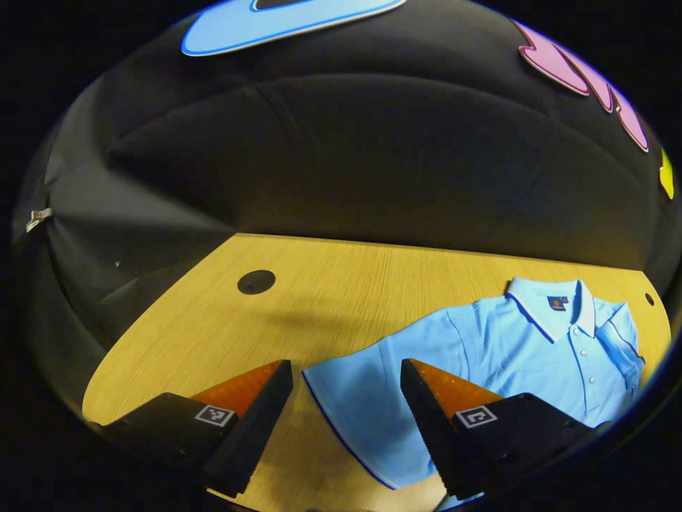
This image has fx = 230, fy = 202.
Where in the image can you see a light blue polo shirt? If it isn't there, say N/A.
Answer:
[519, 355]
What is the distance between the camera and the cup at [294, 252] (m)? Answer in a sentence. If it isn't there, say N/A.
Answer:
N/A
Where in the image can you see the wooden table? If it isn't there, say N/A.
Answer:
[334, 284]
